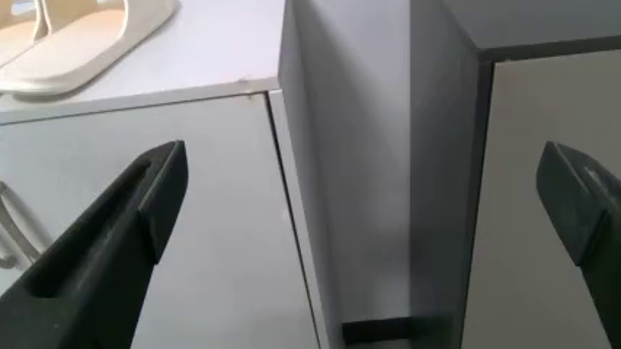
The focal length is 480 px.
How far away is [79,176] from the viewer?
1.546 feet

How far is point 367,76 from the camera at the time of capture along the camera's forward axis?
741mm

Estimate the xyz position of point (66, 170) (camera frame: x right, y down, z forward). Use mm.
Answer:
(-232, -3, 465)

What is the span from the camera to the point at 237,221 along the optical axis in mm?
521

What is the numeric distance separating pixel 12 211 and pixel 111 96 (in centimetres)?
19.0

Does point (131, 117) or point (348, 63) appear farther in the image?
point (348, 63)

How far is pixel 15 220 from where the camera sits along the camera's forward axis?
1.673 ft

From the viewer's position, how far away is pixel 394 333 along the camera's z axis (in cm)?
106.7

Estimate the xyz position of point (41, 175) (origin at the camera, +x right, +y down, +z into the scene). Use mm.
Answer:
(-257, 1, 468)

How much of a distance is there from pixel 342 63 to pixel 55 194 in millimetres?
431

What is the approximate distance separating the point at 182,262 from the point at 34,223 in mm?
159

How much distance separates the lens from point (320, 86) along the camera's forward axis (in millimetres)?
749

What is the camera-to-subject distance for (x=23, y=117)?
423 millimetres

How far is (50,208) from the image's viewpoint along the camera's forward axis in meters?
0.498

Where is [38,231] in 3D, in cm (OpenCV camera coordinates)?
(-29.0, 6.2, 52.2)

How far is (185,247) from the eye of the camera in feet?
1.790

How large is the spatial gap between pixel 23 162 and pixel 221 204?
0.609 feet

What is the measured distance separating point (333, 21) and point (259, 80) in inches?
12.48

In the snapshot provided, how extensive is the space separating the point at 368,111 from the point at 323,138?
3.61 inches
